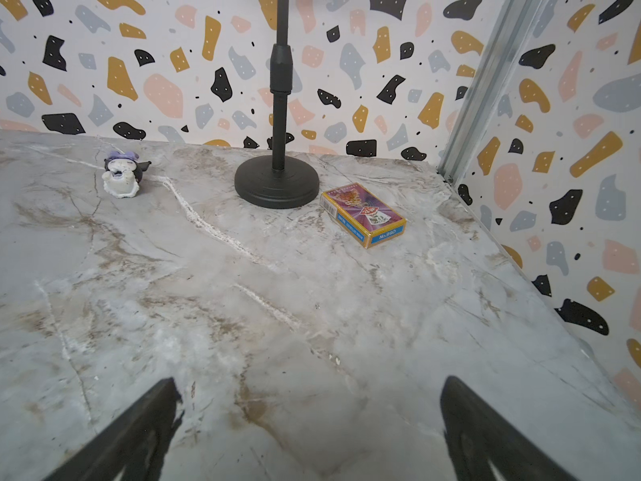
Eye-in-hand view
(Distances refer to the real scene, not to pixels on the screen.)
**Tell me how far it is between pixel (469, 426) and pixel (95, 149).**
50.7 cm.

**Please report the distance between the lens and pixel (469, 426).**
7.9 cm.

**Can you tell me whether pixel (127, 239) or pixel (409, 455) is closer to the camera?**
Pixel (409, 455).

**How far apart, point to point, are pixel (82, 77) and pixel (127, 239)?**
31.3 cm.

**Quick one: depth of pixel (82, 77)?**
38.8 cm.

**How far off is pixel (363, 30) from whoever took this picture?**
38.7 cm.

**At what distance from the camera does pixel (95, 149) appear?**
37.7 cm.

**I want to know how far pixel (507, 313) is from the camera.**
25.5 cm.

